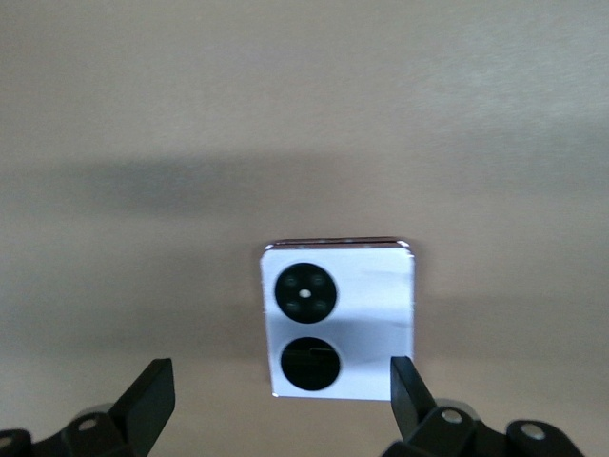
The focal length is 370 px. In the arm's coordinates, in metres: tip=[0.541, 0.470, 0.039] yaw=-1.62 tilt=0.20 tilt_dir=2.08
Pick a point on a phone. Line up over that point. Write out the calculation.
Phone: at (338, 319)
Where the gripper would land: (294, 334)
Error right in the picture ≈ 0.023 m
Error up in the picture ≈ 0.010 m
Picture right, in the arm's axes = (cos(yaw), sin(yaw)) = (cos(-1.62), sin(-1.62)) = (-0.049, -0.999)
Picture up, in the arm's axes = (-sin(yaw), cos(yaw)) = (0.999, -0.049)
Move = error right × picture right + error up × picture up = 0.023 × (-0.049, -0.999) + 0.010 × (0.999, -0.049) = (0.009, -0.023) m
Target = tip + move = (0.541, 0.470) + (0.009, -0.023) = (0.550, 0.447) m
Length of the move = √(0.009² + (-0.023)²) = 0.025 m
Already lined up (within 0.02 m)? 0.025 ≥ 0.02, so no
